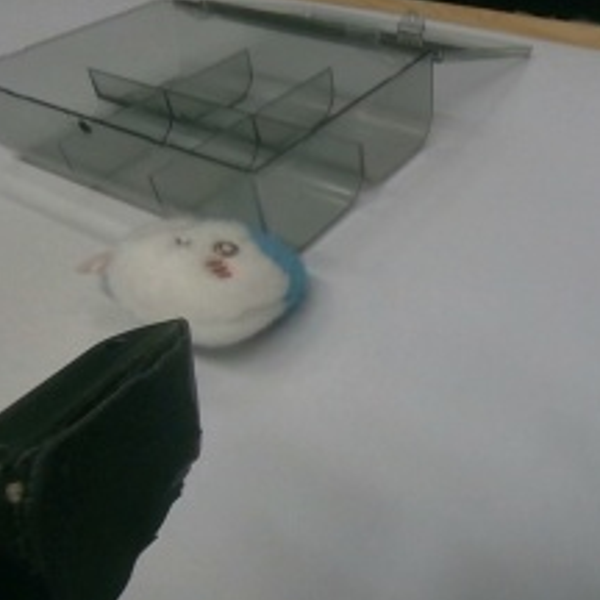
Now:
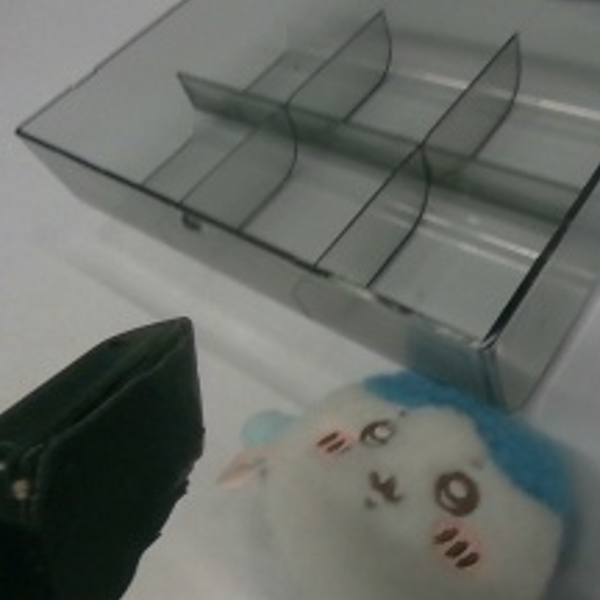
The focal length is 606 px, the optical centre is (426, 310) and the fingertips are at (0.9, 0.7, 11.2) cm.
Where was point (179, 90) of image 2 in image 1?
[87, 81]
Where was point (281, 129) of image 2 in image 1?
[161, 111]
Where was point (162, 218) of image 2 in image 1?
[63, 134]
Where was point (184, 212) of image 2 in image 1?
[81, 118]
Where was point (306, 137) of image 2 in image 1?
[180, 117]
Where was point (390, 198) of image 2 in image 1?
[229, 148]
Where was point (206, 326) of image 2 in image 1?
[81, 220]
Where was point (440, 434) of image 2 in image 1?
[223, 227]
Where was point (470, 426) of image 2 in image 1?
[243, 227]
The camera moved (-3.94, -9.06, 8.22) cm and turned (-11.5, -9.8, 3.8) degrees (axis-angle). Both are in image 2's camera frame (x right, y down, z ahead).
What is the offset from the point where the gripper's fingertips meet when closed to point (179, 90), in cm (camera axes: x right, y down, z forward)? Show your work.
In image 1: (87, 81)
Lens distortion: small
Corrected for the turn = (87, 81) rotated by (11.5, 9.8, -3.8) degrees = (170, -24)
Shift in y = -24 - 90 = -114 px
Pixels from centre = -24 - 310 = -334 px
Depth = (focal length * move down - pixels from centre * move ahead) / shift = (606 * (-9.06) - (-334) * 8.22) / (-114) = (-5490.36 - (-2745.48)) / (-114) = -2744.88 / (-114) = 24.1 cm
Right of the camera = (x - centre x) * depth / focal length = (179 - 426) * 24.1 / 606 = -9.8 cm
Down from the camera = (y - centre y) * depth / focal length = (90 - 310) * 24.1 / 606 = -8.7 cm
Offset = (right, down, depth) - fingertips = (-9.8, -8.7, 24.1) - (0.9, 0.7, 11.2) = (-10.7, -9.4, 12.9) cm
Would closing now pinch that exact spot? no
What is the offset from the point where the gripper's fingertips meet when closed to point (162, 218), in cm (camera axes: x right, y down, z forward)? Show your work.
In image 1: (63, 134)
Lens distortion: small
Corrected for the turn = (63, 134) rotated by (11.5, 9.8, -3.8) degrees = (157, 36)
Shift in y = 36 - 218 = -182 px
Pixels from centre = 36 - 310 = -274 px
Depth = (focal length * move down - pixels from centre * move ahead) / shift = (606 * (-9.06) - (-274) * 8.22) / (-182) = (-5490.36 - (-2252.28)) / (-182) = -3238.08 / (-182) = 17.8 cm
Right of the camera = (x - centre x) * depth / focal length = (162 - 426) * 17.8 / 606 = -7.8 cm
Down from the camera = (y - centre y) * depth / focal length = (218 - 310) * 17.8 / 606 = -2.7 cm
Offset = (right, down, depth) - fingertips = (-7.8, -2.7, 17.8) - (0.9, 0.7, 11.2) = (-8.7, -3.4, 6.6) cm
Would closing now pinch that exact spot? no
